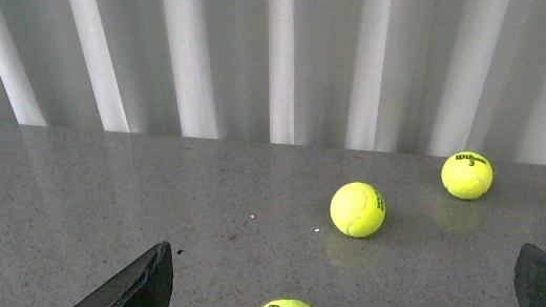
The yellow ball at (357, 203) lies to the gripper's right.
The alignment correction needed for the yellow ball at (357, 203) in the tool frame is 5.6 cm to the right and 20.7 cm down.
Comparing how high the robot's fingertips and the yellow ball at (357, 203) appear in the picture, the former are lower.
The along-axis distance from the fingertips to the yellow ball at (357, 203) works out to 32.9 cm.
